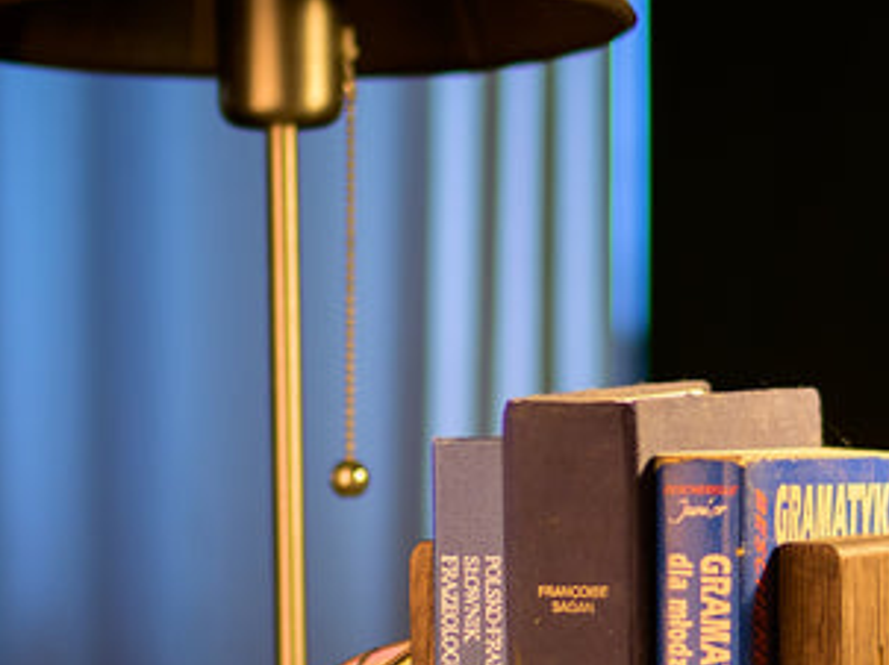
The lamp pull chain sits 46.9 inches from the camera.
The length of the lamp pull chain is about 6.5 inches.
